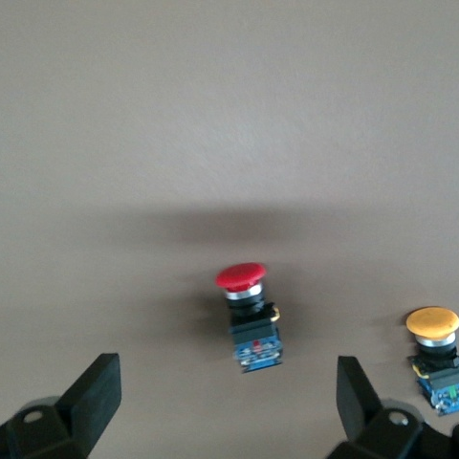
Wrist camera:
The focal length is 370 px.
The red cap at <238, 277> sits 0.279m from the camera.
For the jaws to point directly at the red cap at <238, 277>, the camera frame direction is up.
For the fingertips to be even with the yellow-capped button at <433, 322>, the arm must advance 0.125m.
The lateral move that lines the hand up with the yellow-capped button at <433, 322> is 0.153m to the right.
